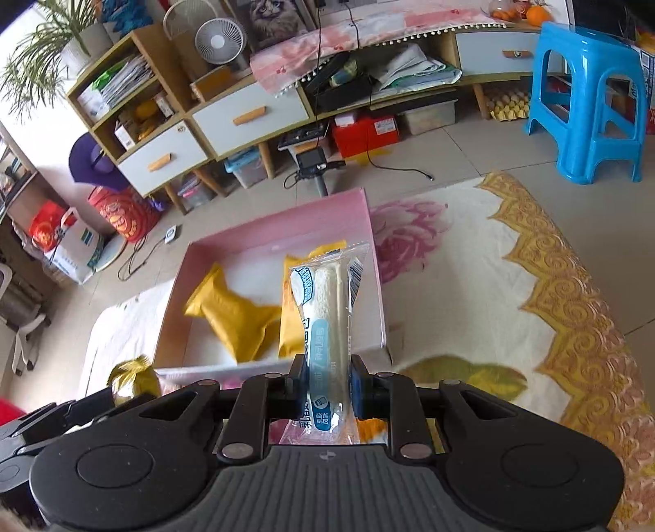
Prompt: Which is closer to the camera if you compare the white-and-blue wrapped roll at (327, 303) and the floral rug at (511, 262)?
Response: the white-and-blue wrapped roll

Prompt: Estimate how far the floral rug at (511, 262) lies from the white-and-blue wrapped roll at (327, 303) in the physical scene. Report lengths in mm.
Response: 233 mm

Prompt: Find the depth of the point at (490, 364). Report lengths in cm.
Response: 22.5 cm

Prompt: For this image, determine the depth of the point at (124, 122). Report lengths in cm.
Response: 84.7 cm

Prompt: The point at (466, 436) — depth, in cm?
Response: 5.8 cm

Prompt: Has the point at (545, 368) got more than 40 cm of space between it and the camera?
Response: no

